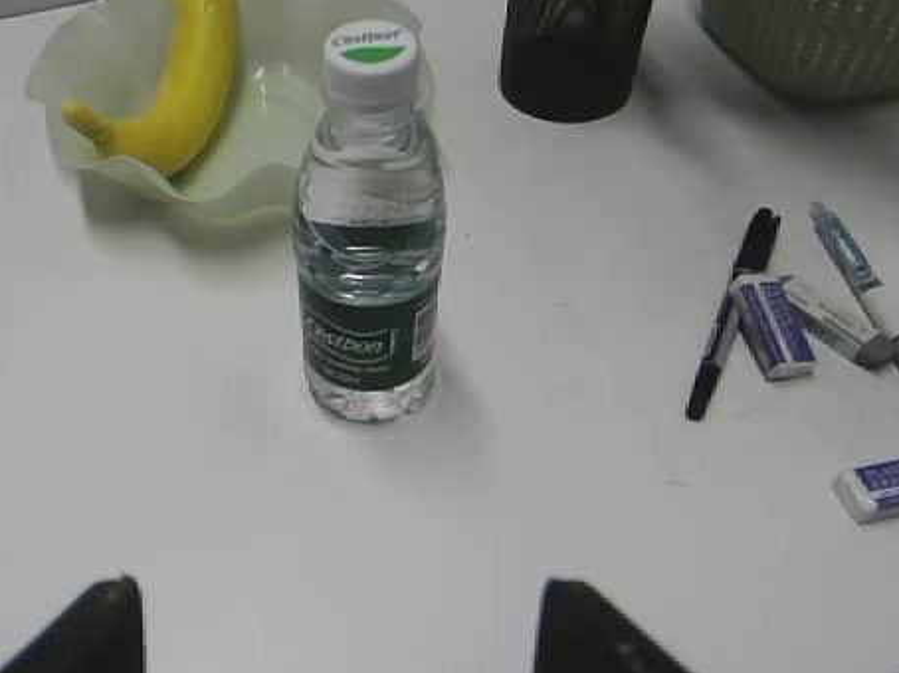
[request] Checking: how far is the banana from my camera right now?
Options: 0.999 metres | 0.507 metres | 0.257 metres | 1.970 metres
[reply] 0.507 metres
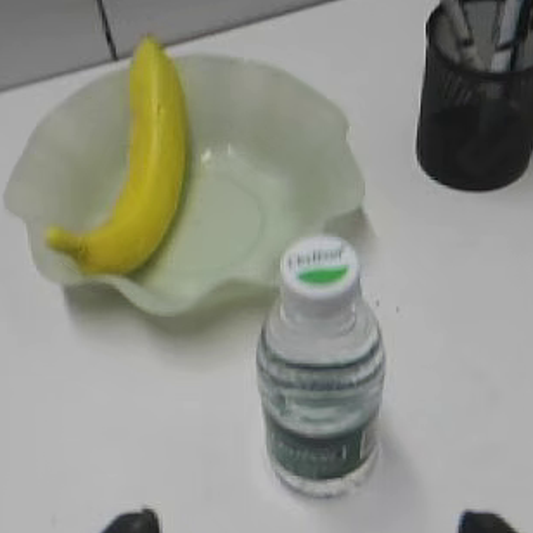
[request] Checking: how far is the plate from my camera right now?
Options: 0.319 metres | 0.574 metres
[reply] 0.574 metres
